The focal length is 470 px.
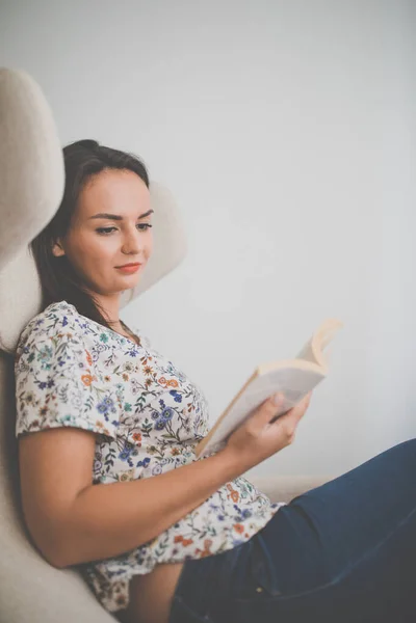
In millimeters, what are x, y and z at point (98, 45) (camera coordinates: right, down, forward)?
(-322, -783, 1387)

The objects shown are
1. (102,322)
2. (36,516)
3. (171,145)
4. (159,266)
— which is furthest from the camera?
(171,145)

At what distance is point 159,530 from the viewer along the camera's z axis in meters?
0.68

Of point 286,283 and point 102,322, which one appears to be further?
point 286,283

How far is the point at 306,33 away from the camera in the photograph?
5.08 ft

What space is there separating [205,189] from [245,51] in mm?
463

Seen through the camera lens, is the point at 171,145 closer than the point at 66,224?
No

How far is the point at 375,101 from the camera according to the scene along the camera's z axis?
1.61 meters

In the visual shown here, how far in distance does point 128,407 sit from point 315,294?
100cm

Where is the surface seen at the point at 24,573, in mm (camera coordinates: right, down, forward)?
(-239, 342, 614)

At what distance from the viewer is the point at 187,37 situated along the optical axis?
4.79ft

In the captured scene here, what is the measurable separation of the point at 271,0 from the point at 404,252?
94cm

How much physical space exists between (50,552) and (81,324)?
0.34 meters

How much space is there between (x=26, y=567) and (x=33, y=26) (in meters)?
1.38

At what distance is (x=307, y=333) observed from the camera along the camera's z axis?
1633mm

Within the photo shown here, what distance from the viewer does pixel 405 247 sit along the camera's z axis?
65.4 inches

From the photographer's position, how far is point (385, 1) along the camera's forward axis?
1.58m

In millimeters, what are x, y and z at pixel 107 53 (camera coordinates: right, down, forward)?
(-296, -763, 1395)

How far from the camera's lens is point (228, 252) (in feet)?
5.08

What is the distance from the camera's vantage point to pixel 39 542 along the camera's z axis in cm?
65

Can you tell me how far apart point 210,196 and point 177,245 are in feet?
1.23

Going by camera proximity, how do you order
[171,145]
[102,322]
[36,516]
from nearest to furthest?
[36,516]
[102,322]
[171,145]
